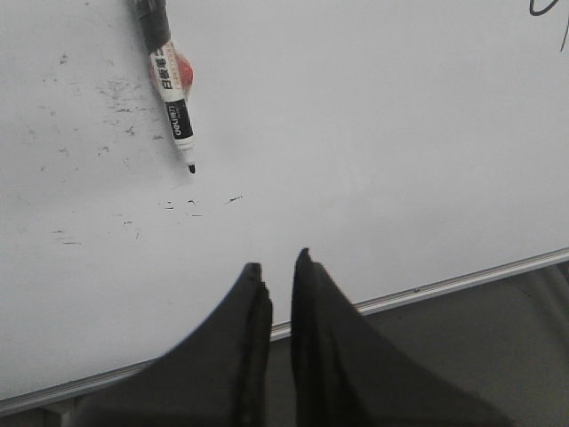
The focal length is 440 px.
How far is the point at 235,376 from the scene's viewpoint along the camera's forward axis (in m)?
0.062

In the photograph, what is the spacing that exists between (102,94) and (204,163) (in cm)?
8.9

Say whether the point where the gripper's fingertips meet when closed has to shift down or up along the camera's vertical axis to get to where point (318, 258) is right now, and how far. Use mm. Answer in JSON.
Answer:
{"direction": "down", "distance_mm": 27}

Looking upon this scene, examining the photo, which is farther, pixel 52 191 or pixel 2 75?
pixel 52 191

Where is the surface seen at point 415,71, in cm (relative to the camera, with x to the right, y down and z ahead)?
(10.8, -10.3, 36.6)

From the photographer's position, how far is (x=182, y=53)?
12.59 inches

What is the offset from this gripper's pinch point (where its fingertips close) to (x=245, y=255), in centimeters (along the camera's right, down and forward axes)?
(-3.6, 2.2, 28.6)

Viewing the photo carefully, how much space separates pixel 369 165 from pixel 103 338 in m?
0.288

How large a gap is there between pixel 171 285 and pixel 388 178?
0.220 metres

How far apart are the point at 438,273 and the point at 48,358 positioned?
0.382 meters

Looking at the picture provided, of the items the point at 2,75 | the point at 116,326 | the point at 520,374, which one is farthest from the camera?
the point at 520,374

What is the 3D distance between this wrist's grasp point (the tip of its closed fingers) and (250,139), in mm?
256

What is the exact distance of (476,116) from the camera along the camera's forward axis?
39.4cm

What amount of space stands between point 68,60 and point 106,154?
70 millimetres

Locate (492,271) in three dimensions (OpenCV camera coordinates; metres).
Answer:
(0.219, 0.080, 0.465)

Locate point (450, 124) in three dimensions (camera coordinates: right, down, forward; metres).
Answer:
(0.147, -0.063, 0.393)

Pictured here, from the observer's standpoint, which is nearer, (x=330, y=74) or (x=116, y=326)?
(x=330, y=74)

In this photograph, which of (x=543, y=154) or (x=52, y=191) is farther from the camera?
(x=543, y=154)

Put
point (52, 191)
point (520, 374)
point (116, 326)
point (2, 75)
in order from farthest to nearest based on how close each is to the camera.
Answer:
point (520, 374) > point (116, 326) > point (52, 191) > point (2, 75)

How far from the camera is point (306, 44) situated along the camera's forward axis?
0.337m

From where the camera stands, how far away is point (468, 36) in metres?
0.362

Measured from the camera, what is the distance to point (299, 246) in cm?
41.2

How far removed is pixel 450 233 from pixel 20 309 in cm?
39.7

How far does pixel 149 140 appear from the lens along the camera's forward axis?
34.1 centimetres

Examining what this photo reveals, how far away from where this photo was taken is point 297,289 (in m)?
0.099

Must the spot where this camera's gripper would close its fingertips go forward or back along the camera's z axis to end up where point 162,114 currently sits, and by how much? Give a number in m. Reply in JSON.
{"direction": "forward", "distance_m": 0.218}

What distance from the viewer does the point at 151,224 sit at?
36.9cm
